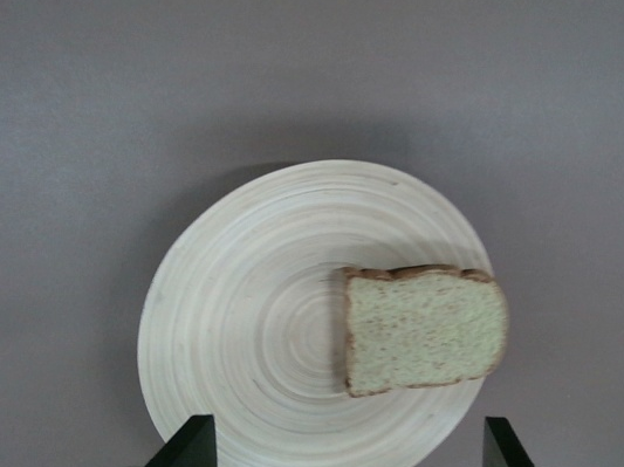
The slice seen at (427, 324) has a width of 0.14 meters.
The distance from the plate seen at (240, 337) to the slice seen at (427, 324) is 0.16 meters.
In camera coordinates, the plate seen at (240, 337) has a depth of 0.37 meters.
